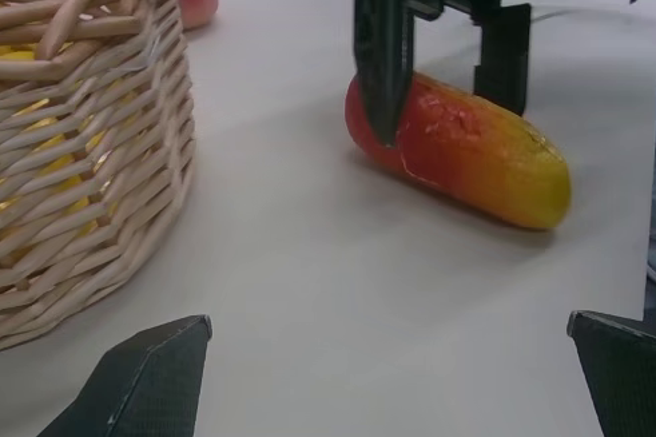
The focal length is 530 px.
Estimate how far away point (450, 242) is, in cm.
23.8
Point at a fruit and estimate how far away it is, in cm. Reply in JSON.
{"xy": [462, 144], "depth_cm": 23.0}
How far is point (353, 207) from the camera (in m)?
0.249
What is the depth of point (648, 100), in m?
0.330
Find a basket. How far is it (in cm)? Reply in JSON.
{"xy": [51, 144], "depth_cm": 15.1}
